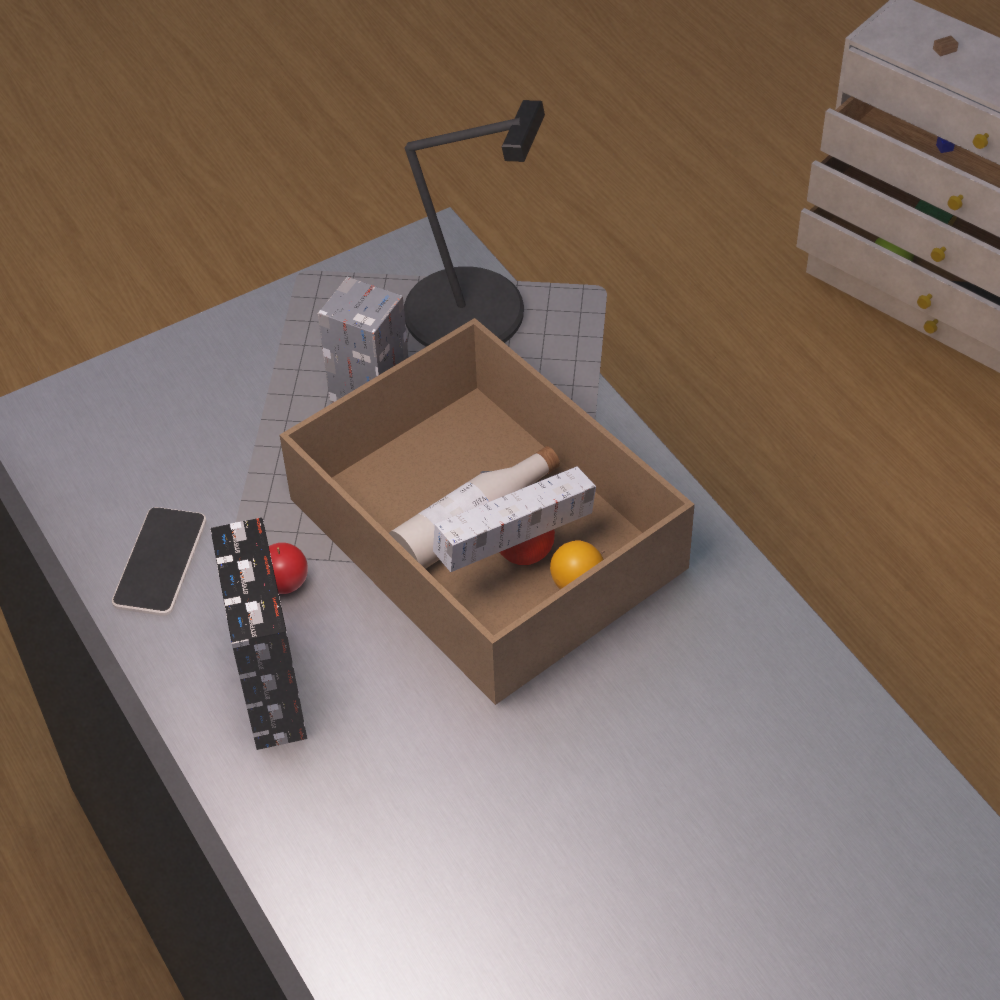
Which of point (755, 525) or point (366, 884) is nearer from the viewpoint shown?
point (366, 884)

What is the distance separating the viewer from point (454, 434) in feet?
7.741

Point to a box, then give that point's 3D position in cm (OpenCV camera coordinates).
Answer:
(360, 335), at (-16.8, -19.8, 223.2)

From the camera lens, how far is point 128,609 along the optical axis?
7.208 ft

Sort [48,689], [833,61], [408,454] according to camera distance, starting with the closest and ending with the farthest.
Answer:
[408,454] < [48,689] < [833,61]

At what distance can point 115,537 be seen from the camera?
2.273 meters

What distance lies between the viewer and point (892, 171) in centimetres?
349.5

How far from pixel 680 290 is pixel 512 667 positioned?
190.5cm

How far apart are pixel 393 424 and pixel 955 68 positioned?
1.590m

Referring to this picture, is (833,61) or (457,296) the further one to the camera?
(833,61)

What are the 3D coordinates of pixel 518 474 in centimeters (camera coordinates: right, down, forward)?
(2.2, -3.1, 225.3)

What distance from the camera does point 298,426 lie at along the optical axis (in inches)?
87.29

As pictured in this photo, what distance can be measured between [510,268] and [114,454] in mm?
1672

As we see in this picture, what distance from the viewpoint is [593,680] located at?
83.50 inches

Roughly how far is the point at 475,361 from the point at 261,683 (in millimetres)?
586

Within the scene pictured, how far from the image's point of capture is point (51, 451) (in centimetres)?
236.5

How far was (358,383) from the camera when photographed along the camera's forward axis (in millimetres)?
2305

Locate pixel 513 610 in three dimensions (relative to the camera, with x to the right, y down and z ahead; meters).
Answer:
(0.016, 0.130, 2.180)
